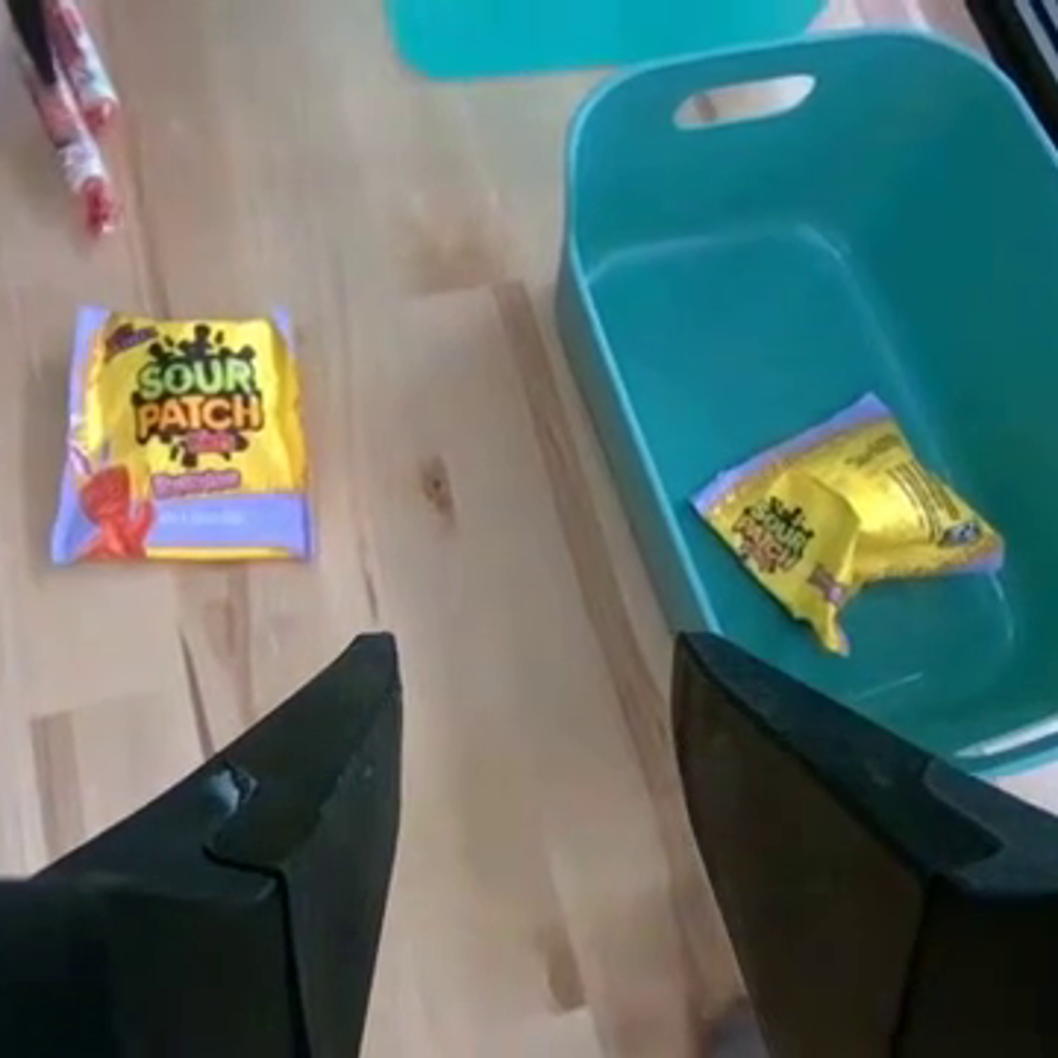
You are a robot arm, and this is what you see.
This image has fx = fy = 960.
[request] Is it untrue that the yellow Sour Patch packet at pixel [186, 459] is not right of the yellow candy packet at pixel [918, 533]?
[reply] no
[request] Should I advise someone starting from the yellow candy packet at pixel [918, 533] to search to the left in the image for the yellow Sour Patch packet at pixel [186, 459]?
[reply] yes
